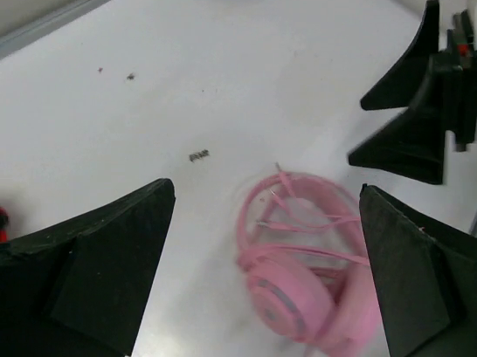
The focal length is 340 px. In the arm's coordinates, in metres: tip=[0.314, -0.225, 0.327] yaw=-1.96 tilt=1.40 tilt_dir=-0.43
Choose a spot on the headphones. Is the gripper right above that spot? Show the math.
Headphones: pixel (296, 278)
Where the gripper would land: (221, 288)
Error right in the picture ≈ 0.070 m
Error up in the picture ≈ -0.002 m
Picture right, in the arm's axes = (cos(yaw), sin(yaw)) = (cos(-1.96), sin(-1.96)) = (-0.379, -0.925)
Picture up, in the arm's axes = (-sin(yaw), cos(yaw)) = (0.925, -0.379)
Move = error right × picture right + error up × picture up = 0.070 × (-0.379, -0.925) + (-0.002) × (0.925, -0.379) = (-0.028, -0.064) m
Target = tip + move = (0.314, -0.225) + (-0.028, -0.064) = (0.286, -0.289) m
Distance to move = √((-0.028)² + (-0.064)²) = 0.070 m
Lined up (within 0.02 m)? 0.070 ≥ 0.02, so no
